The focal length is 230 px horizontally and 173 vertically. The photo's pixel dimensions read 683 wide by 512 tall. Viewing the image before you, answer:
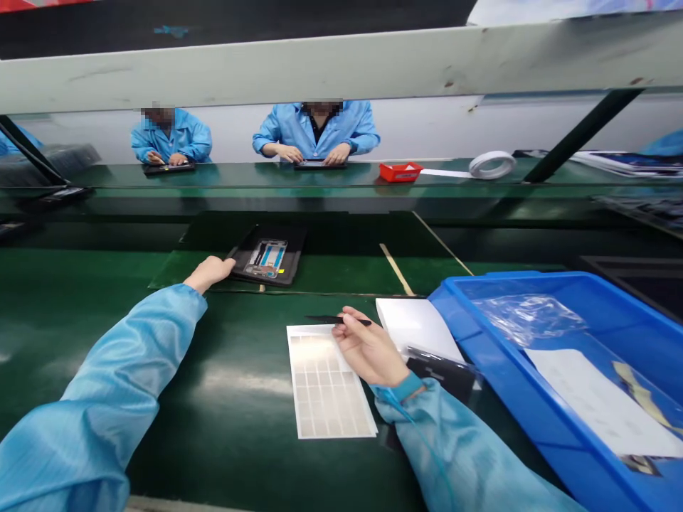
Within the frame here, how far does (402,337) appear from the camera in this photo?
1.440 feet

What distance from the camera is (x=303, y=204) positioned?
1496 millimetres

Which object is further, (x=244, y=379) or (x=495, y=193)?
(x=495, y=193)

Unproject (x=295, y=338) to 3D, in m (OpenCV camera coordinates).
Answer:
(-0.079, 0.188, 0.389)

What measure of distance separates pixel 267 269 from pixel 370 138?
3.542 feet

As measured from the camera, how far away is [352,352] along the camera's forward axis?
1.245ft

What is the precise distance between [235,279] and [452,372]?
405 millimetres

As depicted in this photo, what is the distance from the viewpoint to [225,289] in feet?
1.42

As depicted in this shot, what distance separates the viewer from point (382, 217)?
749mm

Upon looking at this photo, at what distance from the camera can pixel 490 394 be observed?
1.385ft

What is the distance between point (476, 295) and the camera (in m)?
0.54

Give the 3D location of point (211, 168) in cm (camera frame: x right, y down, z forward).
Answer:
(-75.9, -70.5, 117.5)

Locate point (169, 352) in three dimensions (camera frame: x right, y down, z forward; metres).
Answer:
(-0.221, 0.171, 0.247)

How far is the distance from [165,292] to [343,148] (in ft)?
3.63

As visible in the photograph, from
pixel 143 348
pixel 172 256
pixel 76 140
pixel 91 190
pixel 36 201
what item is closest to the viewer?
pixel 143 348

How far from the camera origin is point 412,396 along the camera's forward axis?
0.33m

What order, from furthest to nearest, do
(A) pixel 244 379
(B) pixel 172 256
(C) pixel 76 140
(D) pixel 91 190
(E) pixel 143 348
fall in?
1. (C) pixel 76 140
2. (D) pixel 91 190
3. (B) pixel 172 256
4. (A) pixel 244 379
5. (E) pixel 143 348

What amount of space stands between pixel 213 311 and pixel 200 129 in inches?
50.85

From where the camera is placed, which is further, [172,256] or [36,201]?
[36,201]

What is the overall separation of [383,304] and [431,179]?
0.88 m

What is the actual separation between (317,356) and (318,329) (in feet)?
0.18

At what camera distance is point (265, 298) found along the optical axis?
446mm

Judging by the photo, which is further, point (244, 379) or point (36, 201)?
point (36, 201)
